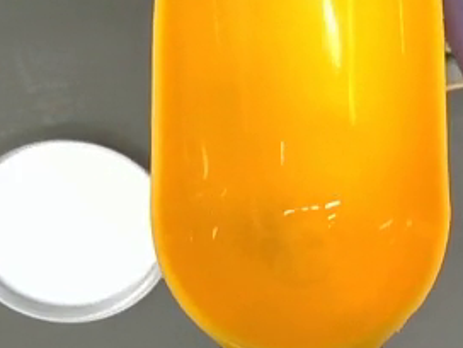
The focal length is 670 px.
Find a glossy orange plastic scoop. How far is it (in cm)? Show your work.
Location: (300, 205)
Endpoints: (160, 264), (440, 264)
Apparent size = 440 - 160 = 280 px
Physical size: about 4.8 cm
Distance from the camera = focal length * physical size / apparent size = 670 * 4.8 / 280 = 11.5 cm
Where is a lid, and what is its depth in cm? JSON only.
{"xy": [55, 220], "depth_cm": 29.0}
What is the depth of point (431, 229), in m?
0.114
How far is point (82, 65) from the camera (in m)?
0.266
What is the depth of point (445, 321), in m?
0.403
